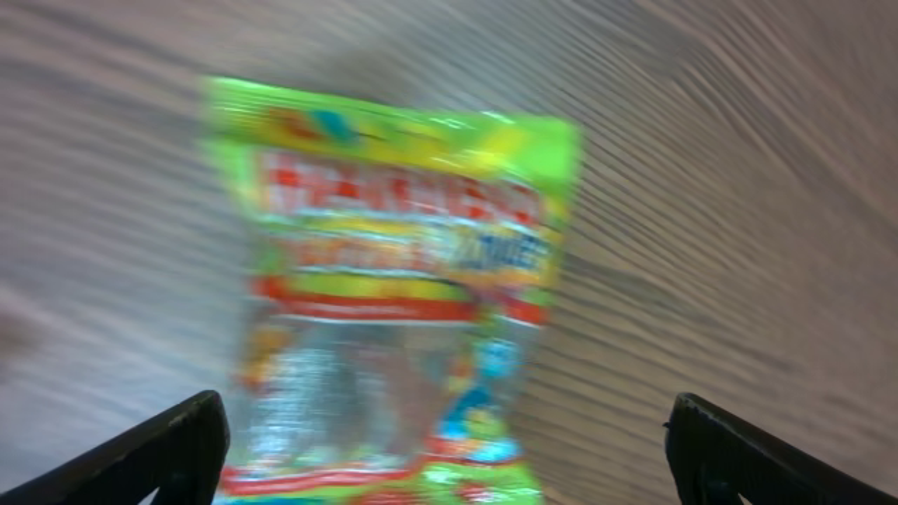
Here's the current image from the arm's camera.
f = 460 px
how much do we shift the wrist sideways to center the fingers on the green packet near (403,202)
Use a full sentence.
Laterally, the green packet lies away from the gripper tips by 1.9 cm left.
What's the approach distance from the fingertips to the green packet? Use a full sentence.
The forward distance from the fingertips along the tool axis to the green packet is 11.5 cm.
